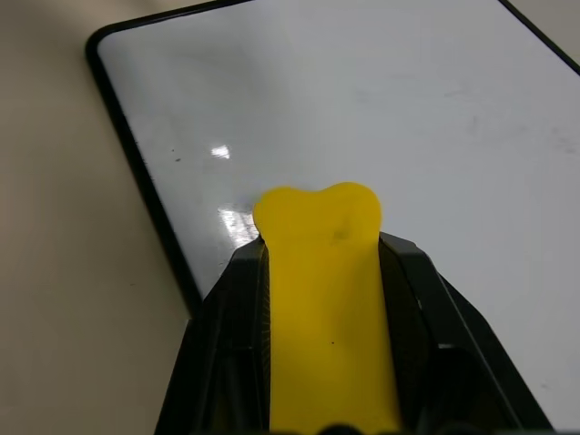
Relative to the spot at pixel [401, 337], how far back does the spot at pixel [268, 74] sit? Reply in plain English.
2.8 in more distance.
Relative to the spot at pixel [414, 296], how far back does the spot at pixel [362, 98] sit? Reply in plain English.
3.1 in more distance.
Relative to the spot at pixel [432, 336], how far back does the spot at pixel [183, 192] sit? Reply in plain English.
2.2 in more distance.
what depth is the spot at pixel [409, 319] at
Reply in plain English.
It's 2.7 in away.
